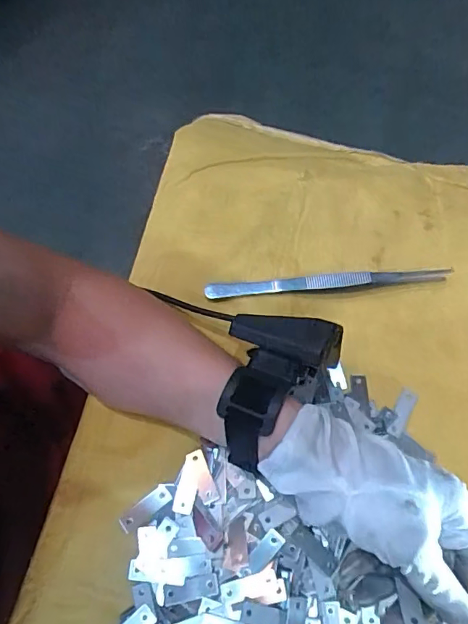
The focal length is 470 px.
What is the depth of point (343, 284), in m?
0.36
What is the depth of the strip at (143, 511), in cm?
30.9
